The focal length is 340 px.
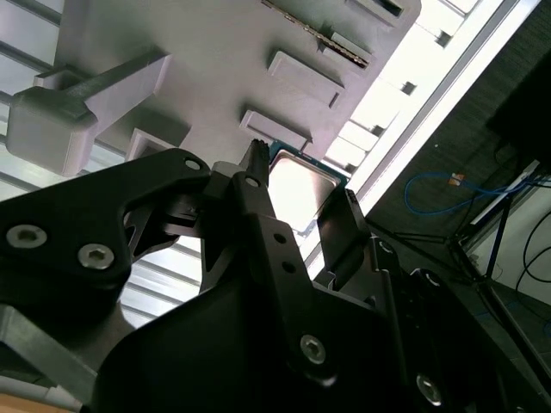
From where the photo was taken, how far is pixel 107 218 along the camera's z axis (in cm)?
7.4

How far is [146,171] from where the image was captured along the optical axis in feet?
0.314

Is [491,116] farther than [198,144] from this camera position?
Yes

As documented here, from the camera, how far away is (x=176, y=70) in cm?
25.4

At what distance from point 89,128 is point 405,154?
24.4 centimetres

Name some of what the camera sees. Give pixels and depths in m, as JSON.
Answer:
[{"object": "grey holder block", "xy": [216, 60], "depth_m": 0.250}, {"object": "cpu", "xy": [297, 182], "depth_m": 0.151}]

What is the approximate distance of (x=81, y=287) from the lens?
61 mm

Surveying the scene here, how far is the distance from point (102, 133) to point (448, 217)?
1353mm

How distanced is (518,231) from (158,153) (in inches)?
56.87

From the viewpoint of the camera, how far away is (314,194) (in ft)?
0.509

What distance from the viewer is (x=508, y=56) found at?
1.022m

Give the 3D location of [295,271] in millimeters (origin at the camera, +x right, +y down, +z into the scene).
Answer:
(5, 16, 80)

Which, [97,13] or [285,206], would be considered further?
[97,13]

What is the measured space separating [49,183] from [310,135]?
246 millimetres

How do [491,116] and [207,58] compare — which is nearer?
[207,58]

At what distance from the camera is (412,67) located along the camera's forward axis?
257 mm

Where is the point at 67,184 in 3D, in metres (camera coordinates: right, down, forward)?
(-0.048, -0.005, 0.078)

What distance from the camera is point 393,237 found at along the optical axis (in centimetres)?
128.5
